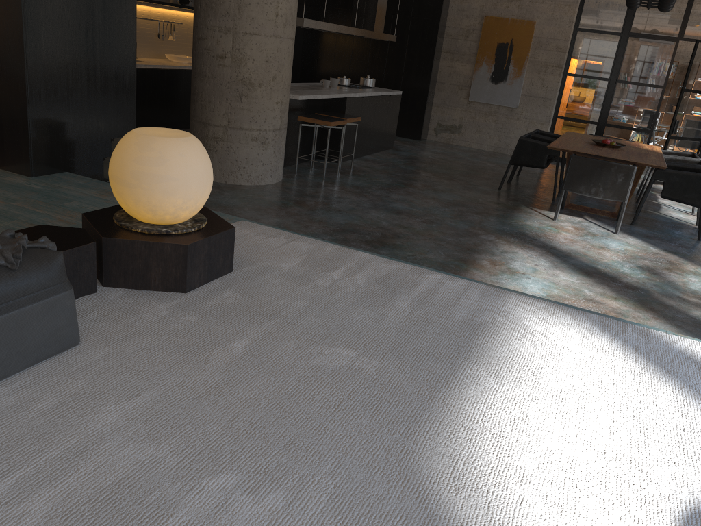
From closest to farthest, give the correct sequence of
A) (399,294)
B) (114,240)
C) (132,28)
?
1. (114,240)
2. (399,294)
3. (132,28)

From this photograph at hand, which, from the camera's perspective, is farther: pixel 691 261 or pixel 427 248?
pixel 691 261

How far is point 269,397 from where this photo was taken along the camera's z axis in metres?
2.01

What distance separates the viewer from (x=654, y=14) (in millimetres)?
10110

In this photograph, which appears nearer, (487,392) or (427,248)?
(487,392)

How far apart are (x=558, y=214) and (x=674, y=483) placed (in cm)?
568

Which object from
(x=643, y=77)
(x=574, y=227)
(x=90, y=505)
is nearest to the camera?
(x=90, y=505)

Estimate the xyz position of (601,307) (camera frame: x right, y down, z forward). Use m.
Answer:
(1.85, 0.33, 4.48)

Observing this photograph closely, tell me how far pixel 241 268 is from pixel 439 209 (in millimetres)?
3973

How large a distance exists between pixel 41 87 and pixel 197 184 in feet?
6.96

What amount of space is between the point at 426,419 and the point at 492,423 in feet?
0.74

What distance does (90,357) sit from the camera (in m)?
2.11

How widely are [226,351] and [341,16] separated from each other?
35.0ft

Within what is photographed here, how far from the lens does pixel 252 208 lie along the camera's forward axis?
5.80m

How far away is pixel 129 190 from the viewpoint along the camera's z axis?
262 cm

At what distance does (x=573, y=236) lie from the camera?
6.32 metres

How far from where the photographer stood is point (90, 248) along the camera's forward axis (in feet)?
8.20

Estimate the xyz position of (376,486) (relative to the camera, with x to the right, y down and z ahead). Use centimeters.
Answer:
(7, 62, 168)

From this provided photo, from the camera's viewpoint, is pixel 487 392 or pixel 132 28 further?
pixel 132 28

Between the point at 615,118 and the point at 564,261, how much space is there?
6.50m

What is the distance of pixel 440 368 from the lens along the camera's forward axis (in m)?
2.34

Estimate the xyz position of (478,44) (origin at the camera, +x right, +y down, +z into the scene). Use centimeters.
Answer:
(236, -402, 1115)

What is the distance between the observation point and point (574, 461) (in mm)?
1893
